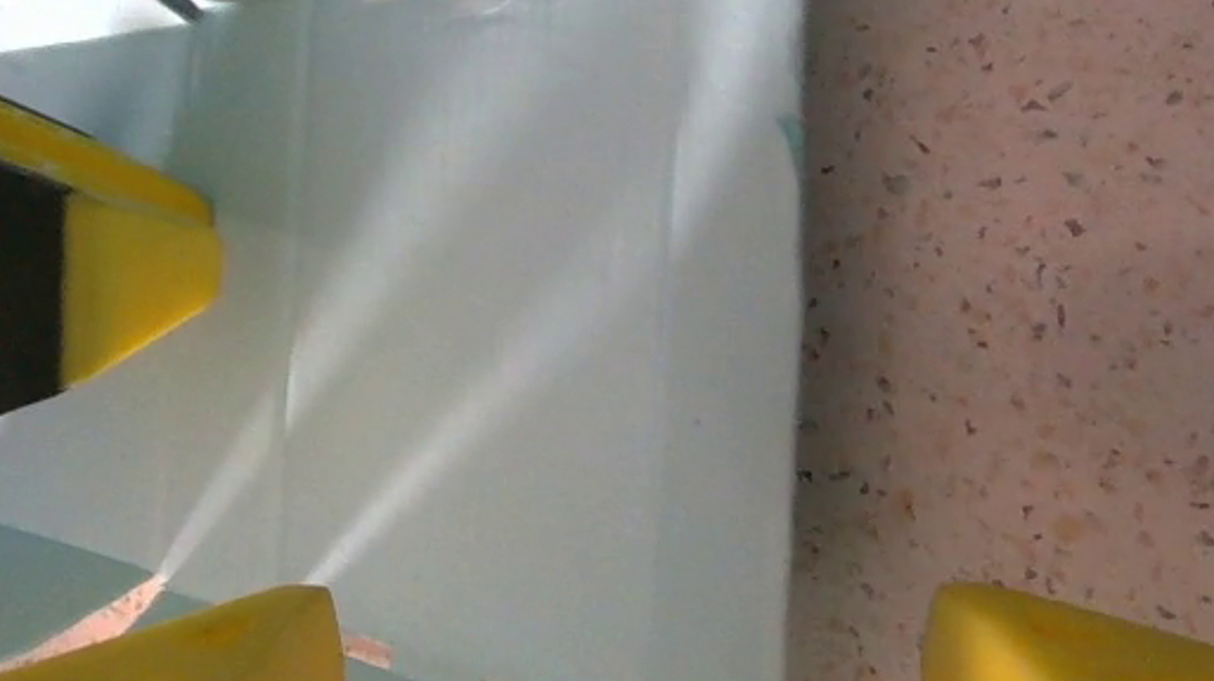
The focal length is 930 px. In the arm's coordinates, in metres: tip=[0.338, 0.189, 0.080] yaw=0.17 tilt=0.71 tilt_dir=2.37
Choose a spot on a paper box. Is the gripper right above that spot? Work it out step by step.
Paper box: pixel (483, 386)
Going straight down, the gripper lands at: (820, 530)
Offset right in the image ≈ -0.068 m
Offset up in the image ≈ 0.025 m
Image right, in the arm's axes = (cos(yaw), sin(yaw)) = (cos(0.17), sin(0.17)) = (0.986, 0.169)
Image up, in the arm's axes = (-sin(yaw), cos(yaw)) = (-0.169, 0.986)
Move = offset right · image right + offset up · image up = -0.068 · (0.986, 0.169) + 0.025 · (-0.169, 0.986) = (-0.071, 0.013) m
Target = tip + move = (0.338, 0.189) + (-0.071, 0.013) = (0.267, 0.202) m
Length of the move = √((-0.071)² + 0.013²) = 0.072 m
Lined up (within 0.02 m)? 0.072 ≥ 0.02, so no
